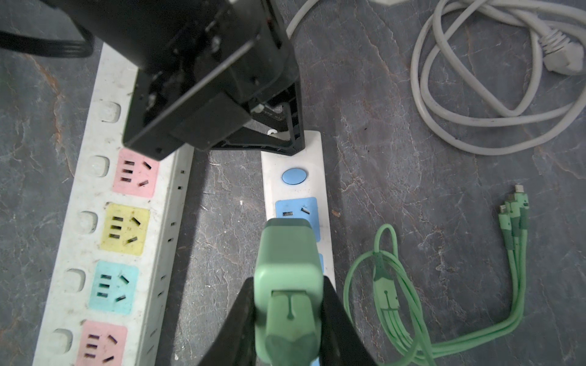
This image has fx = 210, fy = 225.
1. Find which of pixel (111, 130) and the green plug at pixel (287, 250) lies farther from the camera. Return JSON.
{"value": "pixel (111, 130)"}
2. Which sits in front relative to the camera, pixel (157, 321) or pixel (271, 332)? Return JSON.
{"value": "pixel (271, 332)"}
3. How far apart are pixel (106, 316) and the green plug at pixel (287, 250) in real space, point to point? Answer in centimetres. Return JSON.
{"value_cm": 17.1}
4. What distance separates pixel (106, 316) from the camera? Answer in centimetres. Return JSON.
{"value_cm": 15.6}
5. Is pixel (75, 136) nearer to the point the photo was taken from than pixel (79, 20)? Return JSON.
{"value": false}
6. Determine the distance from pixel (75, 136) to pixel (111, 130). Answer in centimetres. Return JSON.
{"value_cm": 6.7}
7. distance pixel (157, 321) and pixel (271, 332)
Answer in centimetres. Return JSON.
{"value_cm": 16.5}
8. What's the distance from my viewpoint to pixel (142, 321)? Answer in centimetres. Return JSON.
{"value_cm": 15.6}
